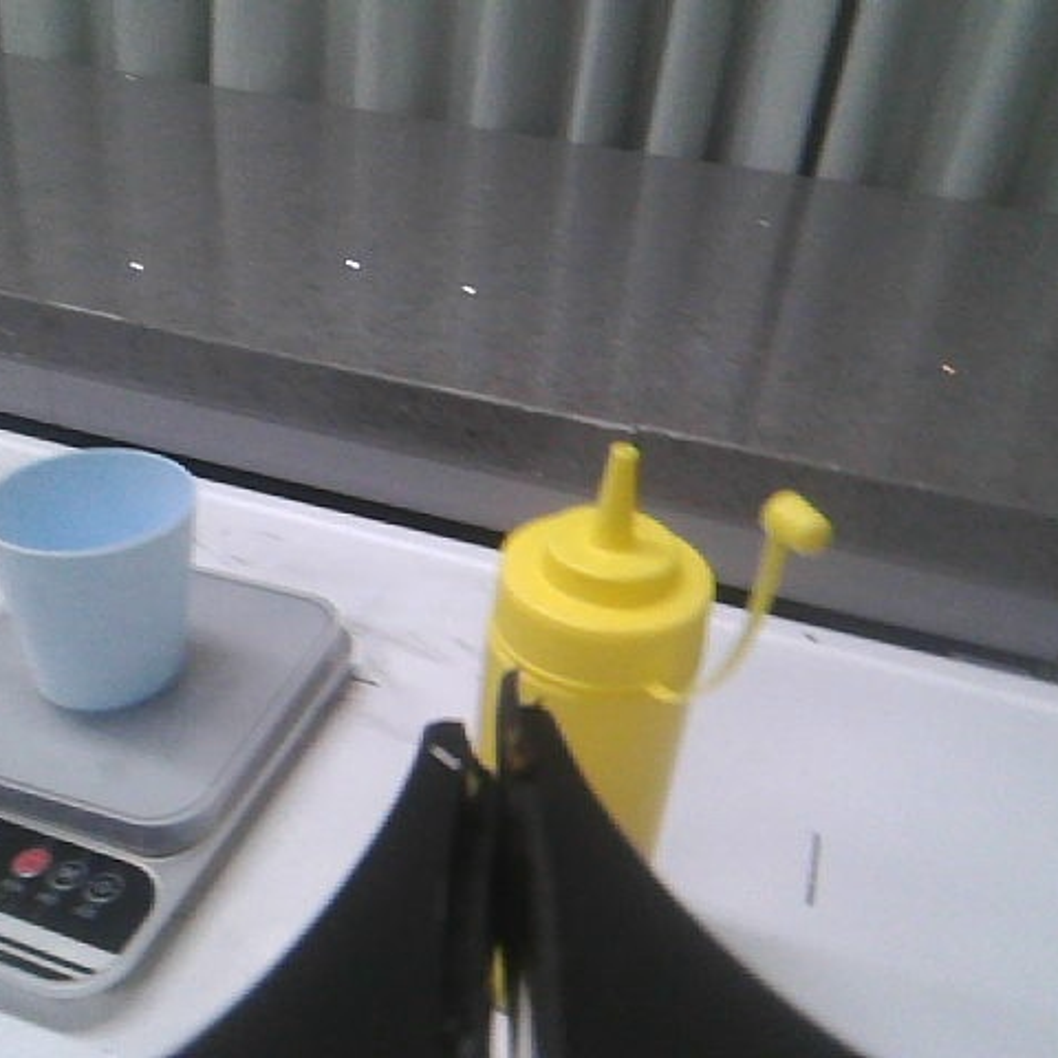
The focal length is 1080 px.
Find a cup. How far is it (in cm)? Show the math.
Pixel: (89, 530)
Opposite edges: (88, 450), (88, 708)
Size in pixels = 708 - 450 = 258 px
Physical size ≈ 9.7 cm
Distance = focal length * physical size / size in pixels = 1080 * 9.7 / 258 = 40.6 cm
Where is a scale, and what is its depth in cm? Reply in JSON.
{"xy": [9, 847], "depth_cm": 37.6}
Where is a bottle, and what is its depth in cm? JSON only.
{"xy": [602, 605], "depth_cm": 28.8}
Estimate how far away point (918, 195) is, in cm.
99.9
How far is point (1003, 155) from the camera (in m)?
0.986
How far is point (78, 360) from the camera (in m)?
0.637
